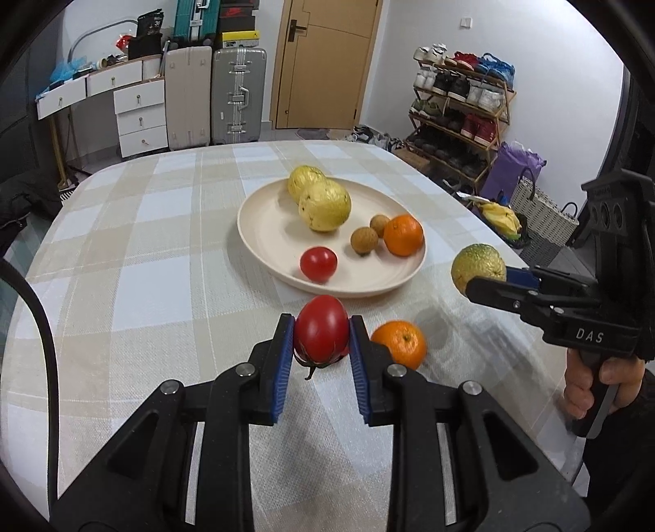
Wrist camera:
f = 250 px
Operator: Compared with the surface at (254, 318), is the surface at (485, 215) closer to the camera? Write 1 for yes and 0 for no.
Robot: 0
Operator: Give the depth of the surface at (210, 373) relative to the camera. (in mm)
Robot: 175 millimeters
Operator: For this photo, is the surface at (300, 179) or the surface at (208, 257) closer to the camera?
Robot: the surface at (208, 257)
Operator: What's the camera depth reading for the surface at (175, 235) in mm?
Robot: 287 millimeters
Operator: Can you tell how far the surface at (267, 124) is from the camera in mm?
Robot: 2356 millimeters
